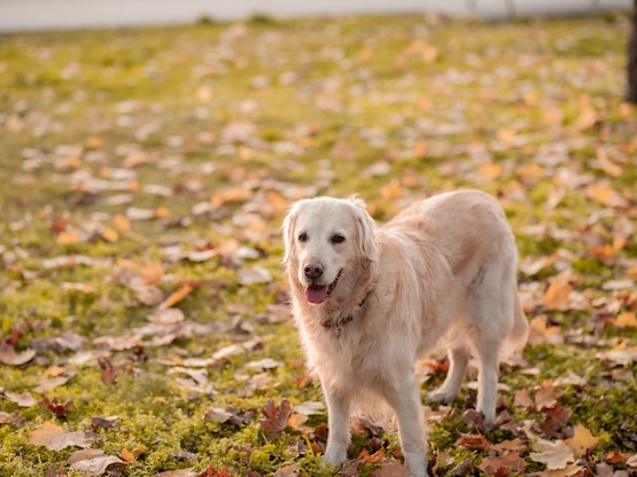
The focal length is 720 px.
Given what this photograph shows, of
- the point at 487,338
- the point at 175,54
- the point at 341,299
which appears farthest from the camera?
the point at 175,54

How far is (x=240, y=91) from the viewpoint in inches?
429

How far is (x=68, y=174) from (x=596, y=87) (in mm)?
6922

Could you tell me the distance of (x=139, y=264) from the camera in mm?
6145

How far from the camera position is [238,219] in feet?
23.0

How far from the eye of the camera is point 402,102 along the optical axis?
10031 mm

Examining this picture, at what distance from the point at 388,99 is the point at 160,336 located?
6026 mm

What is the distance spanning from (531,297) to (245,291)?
7.42 ft

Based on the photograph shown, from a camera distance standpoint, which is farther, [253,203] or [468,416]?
[253,203]

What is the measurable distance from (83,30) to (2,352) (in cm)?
1069

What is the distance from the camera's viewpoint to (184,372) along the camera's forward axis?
4703 mm

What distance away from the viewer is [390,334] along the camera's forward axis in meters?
3.73

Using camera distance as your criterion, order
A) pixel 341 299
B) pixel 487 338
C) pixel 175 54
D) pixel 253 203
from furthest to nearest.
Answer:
pixel 175 54
pixel 253 203
pixel 487 338
pixel 341 299

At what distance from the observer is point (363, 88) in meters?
10.8

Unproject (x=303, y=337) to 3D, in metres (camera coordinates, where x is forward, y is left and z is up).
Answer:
(4.01, 0.08, -0.55)

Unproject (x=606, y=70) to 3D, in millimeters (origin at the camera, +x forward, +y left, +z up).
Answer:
(10500, -4155, 2426)

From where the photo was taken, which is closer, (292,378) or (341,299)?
(341,299)

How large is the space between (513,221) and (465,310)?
261 centimetres

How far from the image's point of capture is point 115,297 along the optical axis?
5714 mm

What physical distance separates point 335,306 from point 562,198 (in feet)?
13.7

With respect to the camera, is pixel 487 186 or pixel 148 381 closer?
pixel 148 381

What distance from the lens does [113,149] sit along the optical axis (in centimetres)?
871

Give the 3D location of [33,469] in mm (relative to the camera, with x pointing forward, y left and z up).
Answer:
(3683, 1461, -1187)
